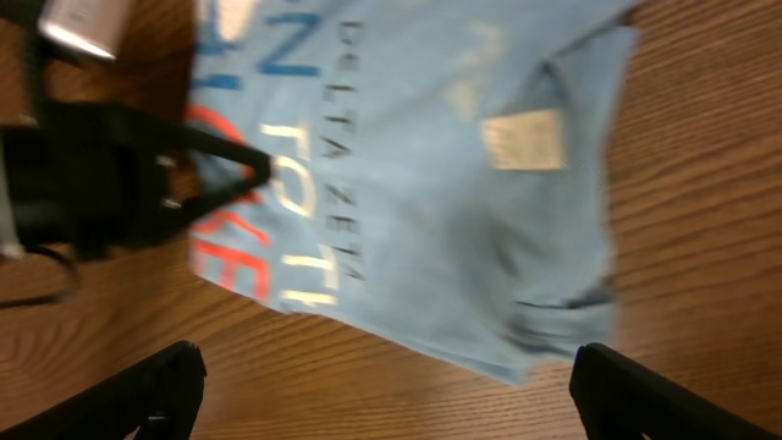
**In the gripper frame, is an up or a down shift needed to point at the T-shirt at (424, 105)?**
The gripper should go up.

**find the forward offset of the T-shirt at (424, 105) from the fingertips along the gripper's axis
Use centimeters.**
15 centimeters more.

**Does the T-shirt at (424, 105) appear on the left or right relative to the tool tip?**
Right, that's it.

